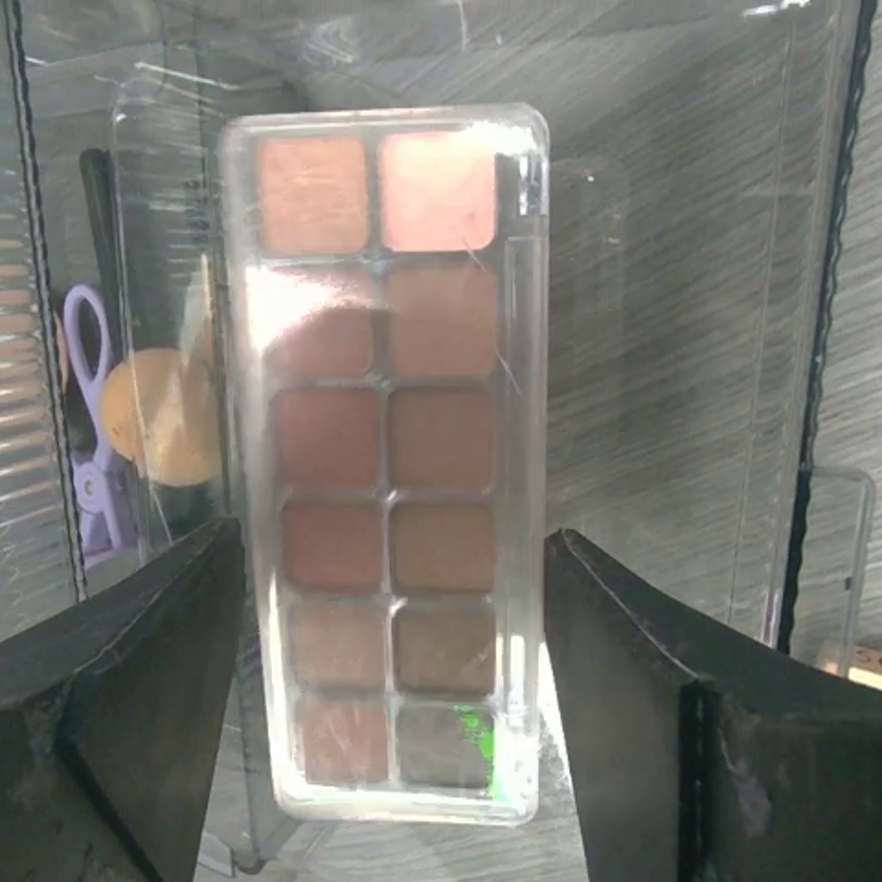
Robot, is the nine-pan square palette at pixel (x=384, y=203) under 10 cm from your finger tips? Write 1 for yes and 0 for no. 1
